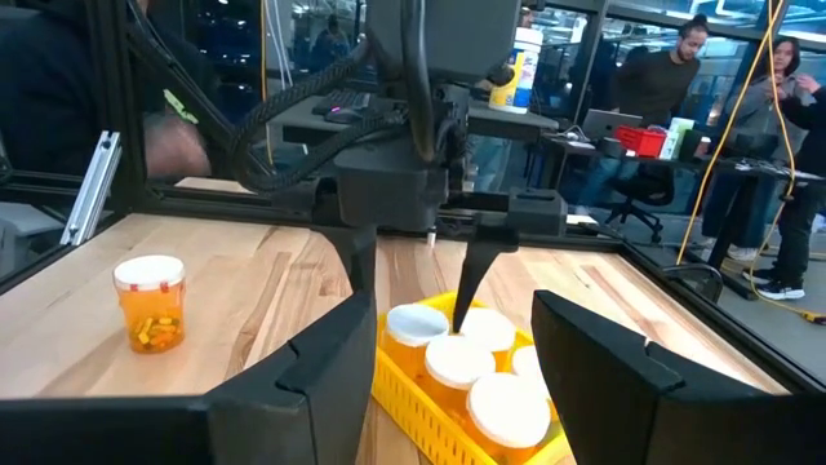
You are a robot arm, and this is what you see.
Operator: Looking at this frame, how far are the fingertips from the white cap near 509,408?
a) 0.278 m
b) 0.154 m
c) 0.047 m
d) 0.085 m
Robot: b) 0.154 m
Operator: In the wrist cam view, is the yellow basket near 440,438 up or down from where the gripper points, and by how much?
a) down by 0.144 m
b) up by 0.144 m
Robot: a) down by 0.144 m
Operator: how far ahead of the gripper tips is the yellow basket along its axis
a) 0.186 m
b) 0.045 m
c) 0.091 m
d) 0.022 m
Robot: c) 0.091 m
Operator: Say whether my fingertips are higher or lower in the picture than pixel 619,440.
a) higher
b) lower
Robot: a) higher
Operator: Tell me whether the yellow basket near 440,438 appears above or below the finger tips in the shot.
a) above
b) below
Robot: b) below
